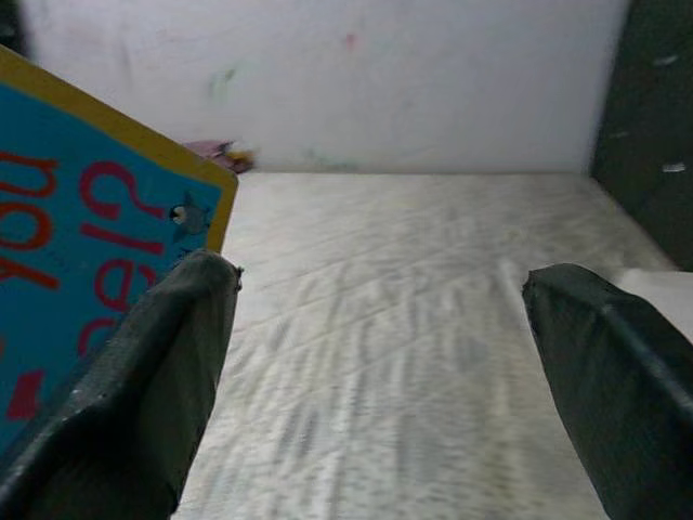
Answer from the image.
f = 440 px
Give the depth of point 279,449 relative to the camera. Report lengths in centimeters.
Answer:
approximately 55.9cm
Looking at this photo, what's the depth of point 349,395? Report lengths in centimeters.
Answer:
approximately 62.8cm
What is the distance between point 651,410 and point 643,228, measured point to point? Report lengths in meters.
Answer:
approximately 1.094m
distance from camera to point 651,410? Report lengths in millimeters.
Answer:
approximately 62mm
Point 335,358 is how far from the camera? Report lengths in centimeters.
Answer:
approximately 69.6cm
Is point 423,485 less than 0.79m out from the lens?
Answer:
yes
